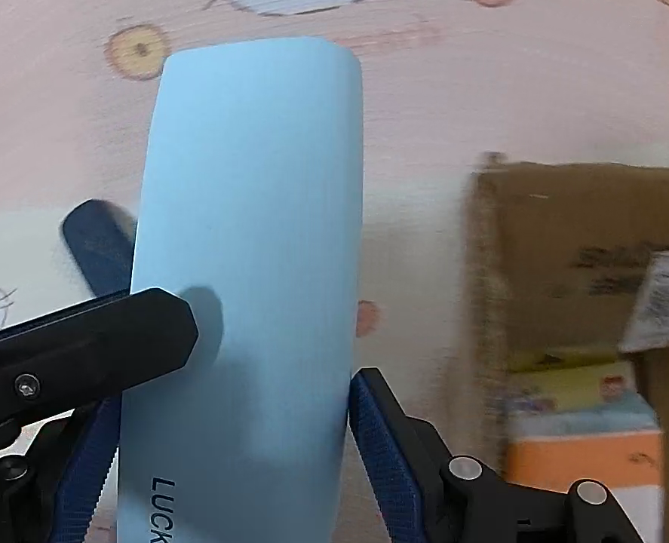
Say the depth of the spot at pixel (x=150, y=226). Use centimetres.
around 10.8 cm

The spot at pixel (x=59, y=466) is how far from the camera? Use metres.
around 0.067 m

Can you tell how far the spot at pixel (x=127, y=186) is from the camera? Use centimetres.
around 47.8 cm

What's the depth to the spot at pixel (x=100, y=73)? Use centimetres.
around 41.3 cm

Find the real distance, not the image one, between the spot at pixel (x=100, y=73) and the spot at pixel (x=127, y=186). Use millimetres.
around 133 mm

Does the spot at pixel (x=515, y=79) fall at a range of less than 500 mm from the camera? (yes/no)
yes

